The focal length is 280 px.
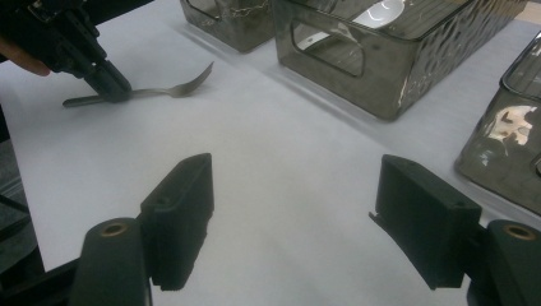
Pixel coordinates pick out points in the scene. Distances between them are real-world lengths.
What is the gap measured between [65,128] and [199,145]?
0.161 metres

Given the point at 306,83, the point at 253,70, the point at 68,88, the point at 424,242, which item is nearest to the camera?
the point at 424,242

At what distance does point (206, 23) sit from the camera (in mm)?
363

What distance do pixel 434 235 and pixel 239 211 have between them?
150 mm

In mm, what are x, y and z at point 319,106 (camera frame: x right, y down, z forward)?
(47, -44, 264)

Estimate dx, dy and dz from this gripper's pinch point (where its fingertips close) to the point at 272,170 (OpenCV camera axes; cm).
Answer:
(-0.7, 0.7, 11.2)

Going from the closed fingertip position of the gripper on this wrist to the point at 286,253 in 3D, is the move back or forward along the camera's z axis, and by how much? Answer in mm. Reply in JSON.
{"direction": "forward", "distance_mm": 69}

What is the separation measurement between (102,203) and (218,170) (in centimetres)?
9.8

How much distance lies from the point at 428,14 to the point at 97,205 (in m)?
0.414

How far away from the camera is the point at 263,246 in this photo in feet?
0.609

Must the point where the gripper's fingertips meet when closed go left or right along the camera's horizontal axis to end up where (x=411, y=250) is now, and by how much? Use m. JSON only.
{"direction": "right", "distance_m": 0.033}

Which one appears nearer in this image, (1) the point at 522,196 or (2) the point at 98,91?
(1) the point at 522,196

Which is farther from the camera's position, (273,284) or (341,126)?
(341,126)

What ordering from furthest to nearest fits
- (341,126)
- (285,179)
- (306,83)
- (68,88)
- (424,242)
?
(68,88), (306,83), (341,126), (285,179), (424,242)

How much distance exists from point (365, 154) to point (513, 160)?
3.53 inches

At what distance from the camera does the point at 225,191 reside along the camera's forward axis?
8.56 inches

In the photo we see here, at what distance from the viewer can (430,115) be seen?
23.8 cm

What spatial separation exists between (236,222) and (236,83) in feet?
0.538

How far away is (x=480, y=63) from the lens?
0.271m

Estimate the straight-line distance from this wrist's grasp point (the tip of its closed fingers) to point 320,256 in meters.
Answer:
0.091

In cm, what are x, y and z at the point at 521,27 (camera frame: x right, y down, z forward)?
(27.1, -13.6, 29.9)

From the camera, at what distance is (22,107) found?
32.9 centimetres

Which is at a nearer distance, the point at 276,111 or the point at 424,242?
the point at 424,242

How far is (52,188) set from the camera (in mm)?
244

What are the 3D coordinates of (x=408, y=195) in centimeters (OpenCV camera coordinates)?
(4.1, 1.3, 8.2)

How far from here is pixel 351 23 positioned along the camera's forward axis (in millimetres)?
204

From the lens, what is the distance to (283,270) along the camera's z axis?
174 mm
